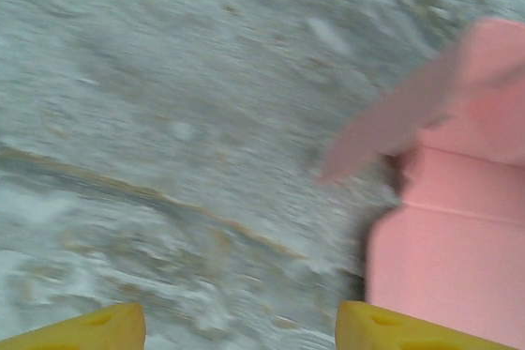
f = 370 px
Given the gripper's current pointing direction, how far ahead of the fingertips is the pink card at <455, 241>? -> 0.12m
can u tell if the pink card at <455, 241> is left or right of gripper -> right
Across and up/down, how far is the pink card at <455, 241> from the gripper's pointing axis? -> 0.13m right / 0.06m down
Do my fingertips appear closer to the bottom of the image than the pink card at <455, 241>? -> yes
